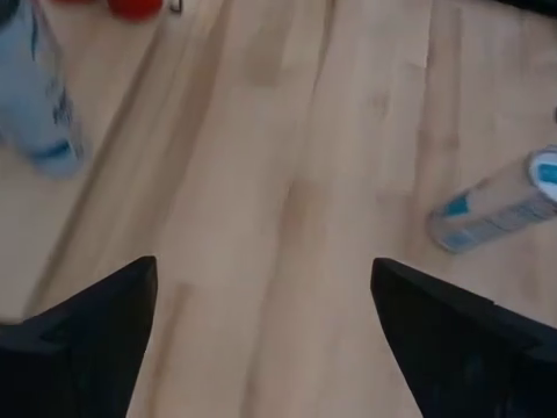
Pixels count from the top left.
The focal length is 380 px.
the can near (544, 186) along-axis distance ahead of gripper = 16.9cm
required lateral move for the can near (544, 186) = right
